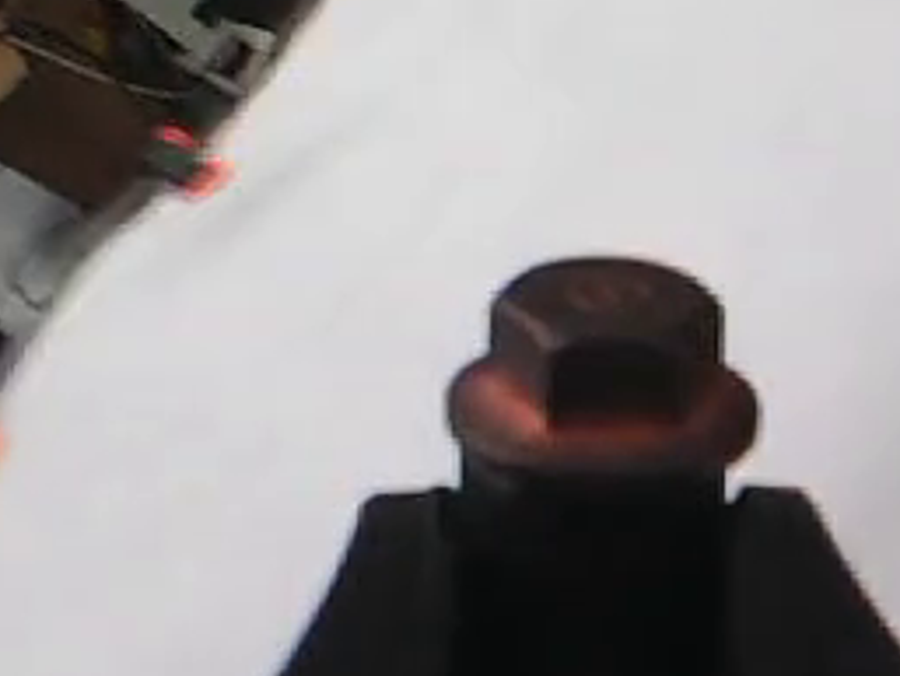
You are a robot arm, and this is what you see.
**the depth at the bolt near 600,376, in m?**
about 0.099 m

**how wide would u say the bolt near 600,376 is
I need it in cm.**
about 1.6 cm

